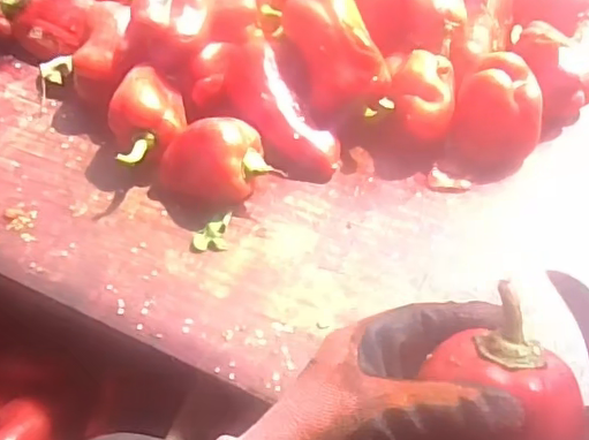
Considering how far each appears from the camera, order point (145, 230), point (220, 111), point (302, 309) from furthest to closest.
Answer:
point (220, 111)
point (145, 230)
point (302, 309)

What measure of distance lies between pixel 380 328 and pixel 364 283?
0.742 ft

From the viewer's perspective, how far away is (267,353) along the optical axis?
1.712 feet

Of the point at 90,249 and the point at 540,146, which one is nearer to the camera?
the point at 90,249

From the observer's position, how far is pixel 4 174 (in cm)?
65.7

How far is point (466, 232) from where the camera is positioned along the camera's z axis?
59.5cm

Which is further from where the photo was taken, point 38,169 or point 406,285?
point 38,169

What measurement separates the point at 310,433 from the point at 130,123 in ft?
1.337

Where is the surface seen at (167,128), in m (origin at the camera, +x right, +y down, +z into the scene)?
(-0.120, -0.087, 0.614)

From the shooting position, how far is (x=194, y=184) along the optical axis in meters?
0.605

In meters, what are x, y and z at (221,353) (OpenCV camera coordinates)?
(-0.059, 0.108, 0.521)

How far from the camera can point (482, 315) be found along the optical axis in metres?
0.346

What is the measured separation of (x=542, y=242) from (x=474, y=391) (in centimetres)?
33.6

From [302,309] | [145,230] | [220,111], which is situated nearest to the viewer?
[302,309]

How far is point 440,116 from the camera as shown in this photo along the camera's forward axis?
0.615m

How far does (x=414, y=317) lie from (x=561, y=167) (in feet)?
1.243

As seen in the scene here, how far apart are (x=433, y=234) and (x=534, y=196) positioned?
11.3 centimetres

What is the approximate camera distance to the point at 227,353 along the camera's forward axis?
52.1 cm

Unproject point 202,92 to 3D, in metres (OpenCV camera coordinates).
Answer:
(-0.096, -0.133, 0.674)

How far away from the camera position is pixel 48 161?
665mm

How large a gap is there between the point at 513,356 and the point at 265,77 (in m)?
0.418

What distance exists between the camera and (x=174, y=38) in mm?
632

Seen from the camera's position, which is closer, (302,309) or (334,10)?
(302,309)
